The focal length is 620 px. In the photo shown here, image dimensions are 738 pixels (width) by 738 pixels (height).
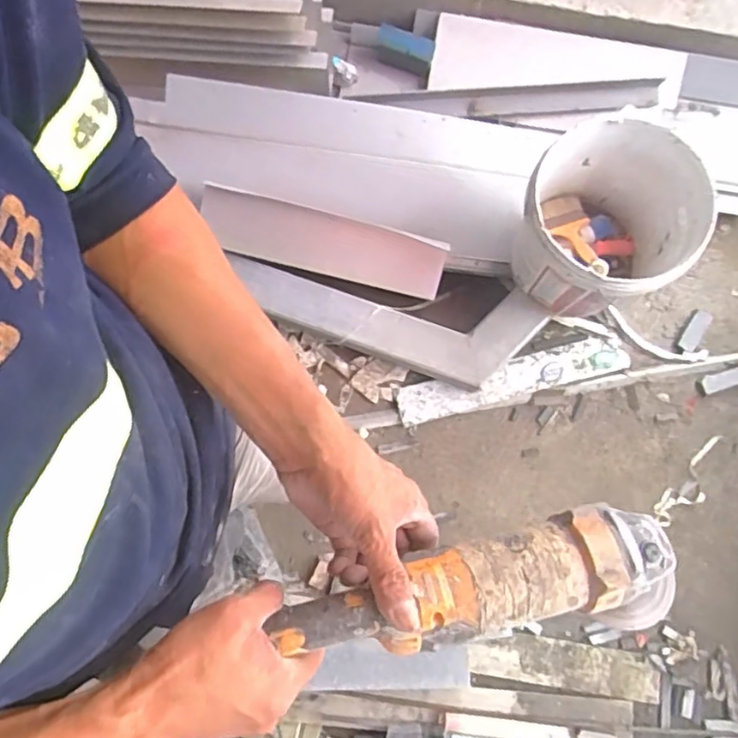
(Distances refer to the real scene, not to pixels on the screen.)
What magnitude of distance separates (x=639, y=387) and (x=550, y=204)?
488mm

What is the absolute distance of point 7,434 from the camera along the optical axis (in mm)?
222

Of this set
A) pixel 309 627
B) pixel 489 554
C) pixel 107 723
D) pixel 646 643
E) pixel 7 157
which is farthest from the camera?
pixel 646 643

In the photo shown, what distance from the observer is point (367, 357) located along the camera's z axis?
1.472m

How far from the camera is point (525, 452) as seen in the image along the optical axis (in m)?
1.443

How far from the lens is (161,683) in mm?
356

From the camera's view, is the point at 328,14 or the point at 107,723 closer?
the point at 107,723

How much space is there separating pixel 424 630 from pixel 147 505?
20.2cm

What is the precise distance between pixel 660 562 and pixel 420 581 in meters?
0.194

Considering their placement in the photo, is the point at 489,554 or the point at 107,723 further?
the point at 489,554

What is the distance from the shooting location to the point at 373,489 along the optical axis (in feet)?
1.348

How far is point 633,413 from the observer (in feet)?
4.792

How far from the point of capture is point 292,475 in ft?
1.376

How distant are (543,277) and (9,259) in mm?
1095

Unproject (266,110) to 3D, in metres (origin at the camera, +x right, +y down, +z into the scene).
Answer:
(-0.230, -0.581, 1.394)

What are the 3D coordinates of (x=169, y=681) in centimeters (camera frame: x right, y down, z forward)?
(-11.5, 17.9, 35.8)

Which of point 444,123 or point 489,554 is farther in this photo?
point 444,123

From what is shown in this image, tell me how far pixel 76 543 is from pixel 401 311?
3.833 ft

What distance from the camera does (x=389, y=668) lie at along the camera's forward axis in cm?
125.3

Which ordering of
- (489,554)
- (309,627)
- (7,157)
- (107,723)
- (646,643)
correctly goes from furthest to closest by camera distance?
(646,643) > (489,554) > (309,627) > (107,723) > (7,157)

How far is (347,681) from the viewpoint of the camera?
1246 mm

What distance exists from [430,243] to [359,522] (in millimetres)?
1081

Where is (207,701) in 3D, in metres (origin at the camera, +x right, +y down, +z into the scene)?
(-0.094, 0.194, 0.363)
